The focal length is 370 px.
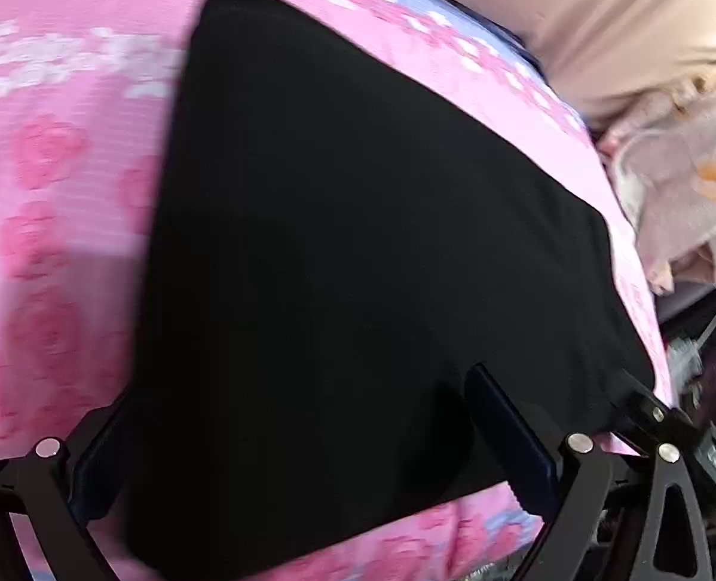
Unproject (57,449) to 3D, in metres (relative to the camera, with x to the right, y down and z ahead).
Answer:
(-0.066, 0.039, 0.057)

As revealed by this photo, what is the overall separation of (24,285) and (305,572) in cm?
14.7

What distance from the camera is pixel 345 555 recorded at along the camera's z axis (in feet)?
0.378

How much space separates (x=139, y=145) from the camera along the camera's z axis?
0.135 m

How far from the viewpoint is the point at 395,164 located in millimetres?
168

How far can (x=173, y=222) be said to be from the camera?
11.4 centimetres

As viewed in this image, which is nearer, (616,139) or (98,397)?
(98,397)

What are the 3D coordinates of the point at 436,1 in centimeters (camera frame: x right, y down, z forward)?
(14.3, -45.3, 44.5)

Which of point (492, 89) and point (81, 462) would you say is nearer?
point (81, 462)

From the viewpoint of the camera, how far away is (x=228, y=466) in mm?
96

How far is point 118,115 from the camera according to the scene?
0.438ft

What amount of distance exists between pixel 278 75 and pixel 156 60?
0.263ft

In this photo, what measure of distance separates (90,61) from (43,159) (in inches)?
2.96

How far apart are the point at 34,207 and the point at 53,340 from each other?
2.22 inches

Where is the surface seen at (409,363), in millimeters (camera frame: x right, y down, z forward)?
(20, 28, 137)

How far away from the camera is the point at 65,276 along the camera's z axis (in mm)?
102

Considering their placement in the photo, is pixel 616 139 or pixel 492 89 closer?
pixel 492 89

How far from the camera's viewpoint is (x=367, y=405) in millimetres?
124

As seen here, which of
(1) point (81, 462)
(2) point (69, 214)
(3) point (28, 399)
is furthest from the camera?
(2) point (69, 214)

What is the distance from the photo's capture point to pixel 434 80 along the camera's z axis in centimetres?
30.9

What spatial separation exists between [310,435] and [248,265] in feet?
0.197

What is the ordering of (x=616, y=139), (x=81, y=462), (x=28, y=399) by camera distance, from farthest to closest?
(x=616, y=139), (x=28, y=399), (x=81, y=462)

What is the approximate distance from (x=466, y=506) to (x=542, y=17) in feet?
2.252
